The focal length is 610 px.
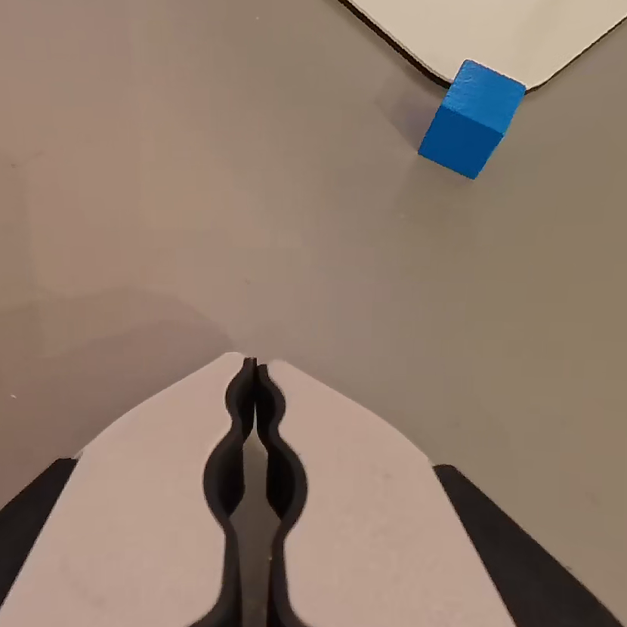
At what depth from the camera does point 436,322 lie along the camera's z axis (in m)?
0.18

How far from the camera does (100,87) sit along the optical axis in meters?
0.20

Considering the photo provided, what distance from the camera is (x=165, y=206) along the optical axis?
0.18 m

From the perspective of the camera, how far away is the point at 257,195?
0.19 metres

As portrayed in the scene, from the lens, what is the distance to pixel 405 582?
2.91 inches

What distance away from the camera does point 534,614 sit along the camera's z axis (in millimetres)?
71

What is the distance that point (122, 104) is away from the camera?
0.20 m

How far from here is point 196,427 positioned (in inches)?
3.95
